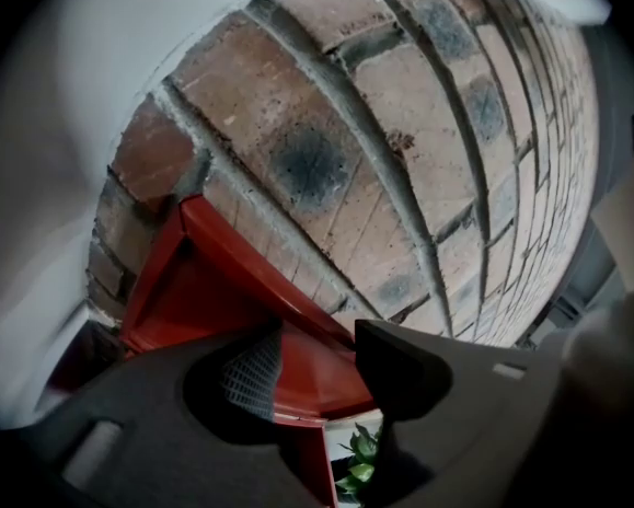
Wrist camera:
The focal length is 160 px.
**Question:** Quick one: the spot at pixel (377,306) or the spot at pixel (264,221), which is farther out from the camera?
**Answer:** the spot at pixel (377,306)

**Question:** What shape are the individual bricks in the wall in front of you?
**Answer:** Roughly rectangular

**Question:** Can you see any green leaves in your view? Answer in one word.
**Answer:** Yes

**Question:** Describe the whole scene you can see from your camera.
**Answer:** A wall of brownish bricks with grey mortar fills much of the view, bent by the wide-angle lens. A glossy red object sits in front of it, with some green leaves below. Two dark gripper fingers reach in from the bottom of the picture.

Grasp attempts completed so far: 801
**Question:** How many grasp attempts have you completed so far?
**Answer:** I have completed 801 grasp attempts so far.

